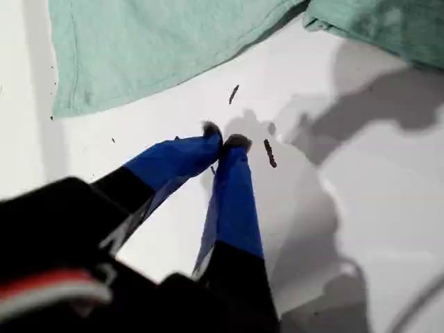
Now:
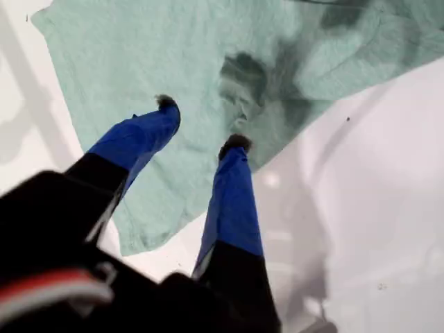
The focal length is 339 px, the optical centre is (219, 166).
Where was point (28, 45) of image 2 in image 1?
out of view
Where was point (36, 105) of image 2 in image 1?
out of view
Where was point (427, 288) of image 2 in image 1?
out of view
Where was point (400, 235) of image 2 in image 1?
out of view
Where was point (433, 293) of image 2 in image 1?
out of view
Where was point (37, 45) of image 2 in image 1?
out of view
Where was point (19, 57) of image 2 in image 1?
out of view
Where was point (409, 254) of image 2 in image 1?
out of view
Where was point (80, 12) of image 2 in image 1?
out of view
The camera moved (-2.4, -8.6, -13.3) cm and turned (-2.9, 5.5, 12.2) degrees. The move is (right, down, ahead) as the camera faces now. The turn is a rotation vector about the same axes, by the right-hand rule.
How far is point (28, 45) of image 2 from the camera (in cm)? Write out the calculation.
Match in image 1: out of view, so can't triangulate
Estimated depth ~ 34.9 cm
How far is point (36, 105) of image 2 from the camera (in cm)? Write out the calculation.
Match in image 1: out of view, so can't triangulate
Estimated depth ~ 37.2 cm
